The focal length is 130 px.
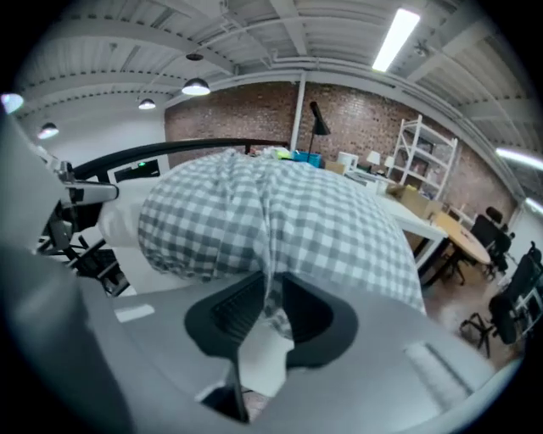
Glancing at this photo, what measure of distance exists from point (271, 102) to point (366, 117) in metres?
2.064

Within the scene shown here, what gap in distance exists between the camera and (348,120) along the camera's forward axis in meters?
2.050

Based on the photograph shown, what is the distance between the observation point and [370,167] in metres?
1.742

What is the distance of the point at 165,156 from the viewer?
15.062ft

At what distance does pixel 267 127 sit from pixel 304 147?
101.6 centimetres

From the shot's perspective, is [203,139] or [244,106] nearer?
[203,139]

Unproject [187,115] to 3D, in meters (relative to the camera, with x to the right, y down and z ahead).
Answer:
(-3.024, -3.378, 3.388)

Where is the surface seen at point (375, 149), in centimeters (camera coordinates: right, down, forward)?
(209.6, -126.7, 207.0)

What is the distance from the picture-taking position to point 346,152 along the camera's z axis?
2339mm

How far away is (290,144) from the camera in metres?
2.729

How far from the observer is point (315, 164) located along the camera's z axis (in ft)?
3.280

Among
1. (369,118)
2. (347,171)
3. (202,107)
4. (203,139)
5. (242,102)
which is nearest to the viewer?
(203,139)

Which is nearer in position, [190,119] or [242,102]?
[242,102]

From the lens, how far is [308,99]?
214.0cm

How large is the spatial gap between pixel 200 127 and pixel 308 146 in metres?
3.511

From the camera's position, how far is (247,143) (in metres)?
1.409

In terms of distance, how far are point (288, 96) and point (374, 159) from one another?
222.0 centimetres
